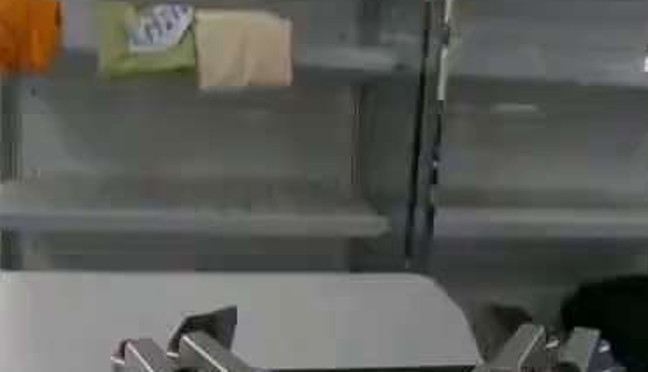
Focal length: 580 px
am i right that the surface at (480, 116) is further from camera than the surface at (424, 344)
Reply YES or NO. YES
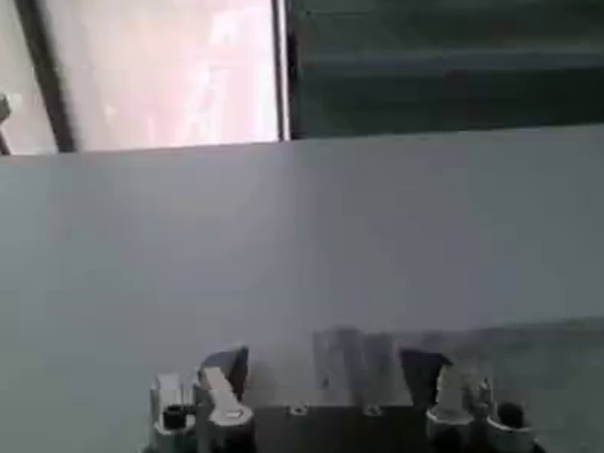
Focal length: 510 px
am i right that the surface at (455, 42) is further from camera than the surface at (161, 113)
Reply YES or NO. NO
